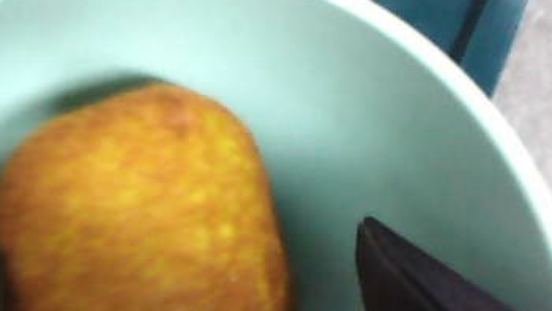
Does aligning the hand with the bowl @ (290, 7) involve moving right?
yes

Give the distance from the end effector fingertips to the brown-yellow oval fruit.
approx. 1.2 cm

gripper pushed 3 cm where it points... still short of the bowl?
no

